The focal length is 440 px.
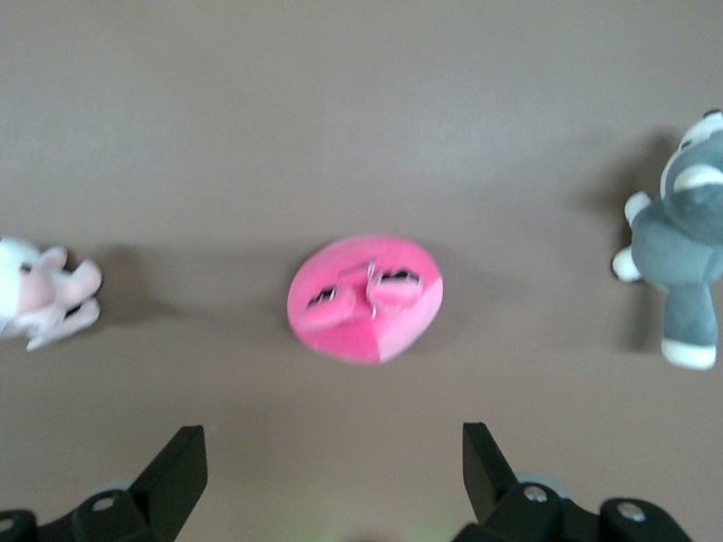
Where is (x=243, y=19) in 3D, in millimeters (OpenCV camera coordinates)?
(-154, -323, 552)

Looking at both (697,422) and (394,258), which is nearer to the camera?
(394,258)

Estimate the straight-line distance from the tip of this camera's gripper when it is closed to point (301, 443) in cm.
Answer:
53.6

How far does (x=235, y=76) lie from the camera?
0.565 meters

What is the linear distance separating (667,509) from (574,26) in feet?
2.249

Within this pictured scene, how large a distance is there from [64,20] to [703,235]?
0.808 m

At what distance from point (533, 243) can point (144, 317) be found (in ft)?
1.833

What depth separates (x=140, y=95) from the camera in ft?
1.890

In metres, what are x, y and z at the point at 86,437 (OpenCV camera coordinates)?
(-0.432, 0.257, 0.674)

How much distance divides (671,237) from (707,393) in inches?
10.67

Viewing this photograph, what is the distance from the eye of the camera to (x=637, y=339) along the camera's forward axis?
0.596 meters

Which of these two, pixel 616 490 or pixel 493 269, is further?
pixel 616 490

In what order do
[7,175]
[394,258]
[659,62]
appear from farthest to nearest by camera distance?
[7,175] > [659,62] > [394,258]

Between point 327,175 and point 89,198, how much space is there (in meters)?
0.335

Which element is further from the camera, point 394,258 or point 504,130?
point 504,130

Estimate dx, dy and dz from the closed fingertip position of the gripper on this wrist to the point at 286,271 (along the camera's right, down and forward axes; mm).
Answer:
(-97, -61, 444)

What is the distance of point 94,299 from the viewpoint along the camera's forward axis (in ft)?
2.033

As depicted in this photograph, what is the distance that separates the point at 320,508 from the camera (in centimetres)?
67.4

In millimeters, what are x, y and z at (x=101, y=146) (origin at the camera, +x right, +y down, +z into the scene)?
(-359, -173, 591)

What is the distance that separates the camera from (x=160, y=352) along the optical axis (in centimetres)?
64.1

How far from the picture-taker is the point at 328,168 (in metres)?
0.579

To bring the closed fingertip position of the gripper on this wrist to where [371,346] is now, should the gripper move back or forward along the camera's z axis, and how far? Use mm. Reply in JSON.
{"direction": "forward", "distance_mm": 313}

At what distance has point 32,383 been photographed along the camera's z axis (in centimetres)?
66.1

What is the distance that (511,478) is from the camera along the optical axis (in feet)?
0.374

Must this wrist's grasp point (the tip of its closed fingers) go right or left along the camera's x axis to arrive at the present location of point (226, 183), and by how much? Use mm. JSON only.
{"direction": "left", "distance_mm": 175}

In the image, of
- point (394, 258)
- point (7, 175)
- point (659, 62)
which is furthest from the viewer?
point (7, 175)

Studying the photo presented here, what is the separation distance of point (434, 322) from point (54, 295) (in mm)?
489
